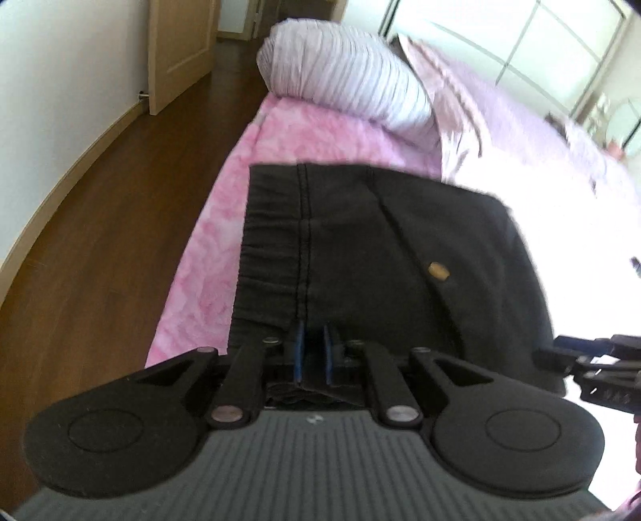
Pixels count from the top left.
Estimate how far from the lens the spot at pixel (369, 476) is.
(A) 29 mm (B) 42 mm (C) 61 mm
B
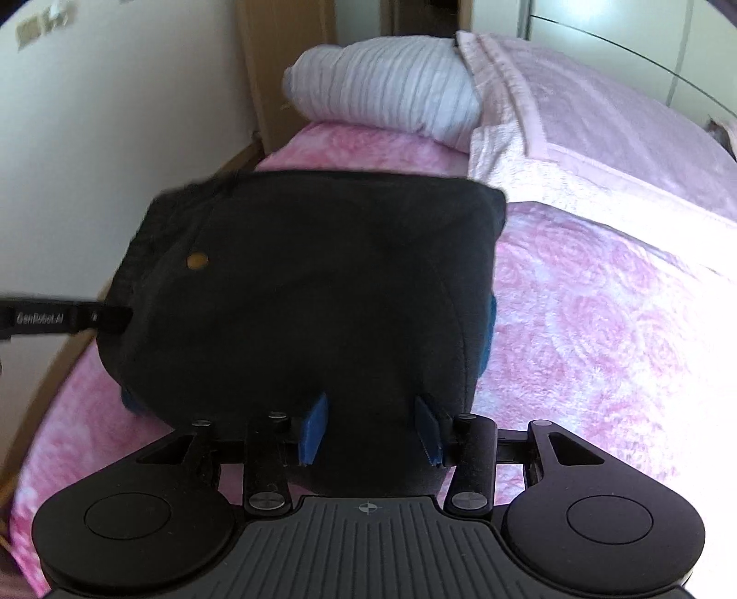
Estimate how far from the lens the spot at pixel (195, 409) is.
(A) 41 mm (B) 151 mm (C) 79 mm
B
